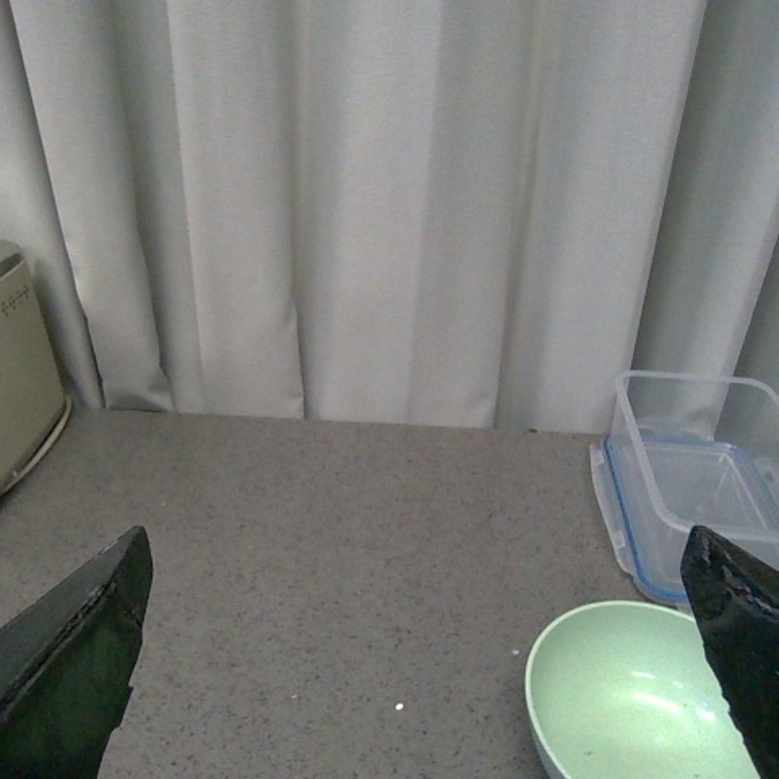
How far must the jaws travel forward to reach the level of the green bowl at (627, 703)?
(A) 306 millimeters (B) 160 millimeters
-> (B) 160 millimeters
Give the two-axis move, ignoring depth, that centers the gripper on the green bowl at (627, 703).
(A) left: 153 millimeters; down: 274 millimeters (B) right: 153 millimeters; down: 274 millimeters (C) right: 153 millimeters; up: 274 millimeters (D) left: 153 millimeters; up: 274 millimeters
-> (B) right: 153 millimeters; down: 274 millimeters
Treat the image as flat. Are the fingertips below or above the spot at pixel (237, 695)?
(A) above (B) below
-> (A) above
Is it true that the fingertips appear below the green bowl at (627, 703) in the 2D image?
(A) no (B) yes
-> (A) no
